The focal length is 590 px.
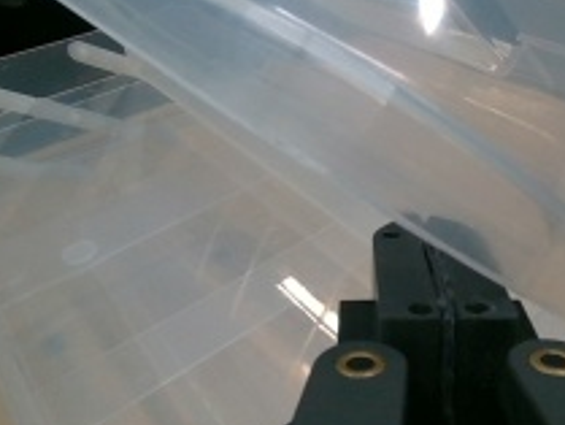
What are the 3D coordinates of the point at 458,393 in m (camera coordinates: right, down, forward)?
(0.024, 0.025, 0.078)

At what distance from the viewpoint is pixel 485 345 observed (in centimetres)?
7.7

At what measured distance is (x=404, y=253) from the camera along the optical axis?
0.334 feet

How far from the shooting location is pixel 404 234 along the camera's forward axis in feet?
0.380

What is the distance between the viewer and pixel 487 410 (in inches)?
3.09

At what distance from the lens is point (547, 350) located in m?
0.069

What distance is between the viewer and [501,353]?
77 mm

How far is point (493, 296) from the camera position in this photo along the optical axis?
0.084 metres

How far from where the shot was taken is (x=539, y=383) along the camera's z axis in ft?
0.207

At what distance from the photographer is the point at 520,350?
70mm
